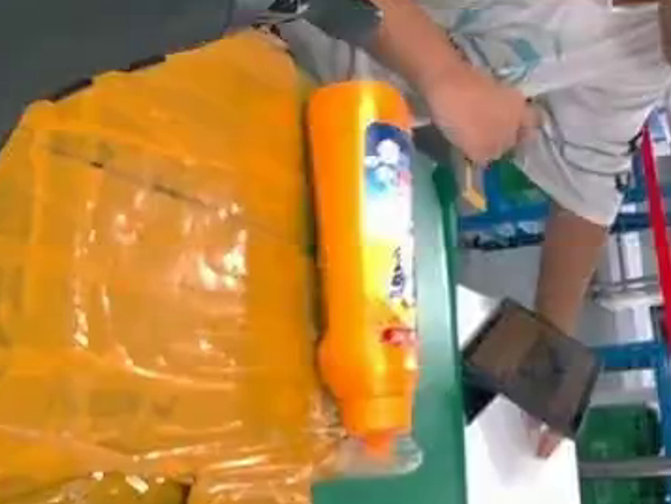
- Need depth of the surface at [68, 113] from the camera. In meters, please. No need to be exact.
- 0.42 m
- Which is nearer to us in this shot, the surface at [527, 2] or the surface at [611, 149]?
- The surface at [527, 2]
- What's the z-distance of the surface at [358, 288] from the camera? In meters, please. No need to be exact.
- 0.57 m
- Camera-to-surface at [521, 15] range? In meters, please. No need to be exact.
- 0.81 m
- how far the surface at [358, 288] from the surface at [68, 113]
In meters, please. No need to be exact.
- 0.23 m
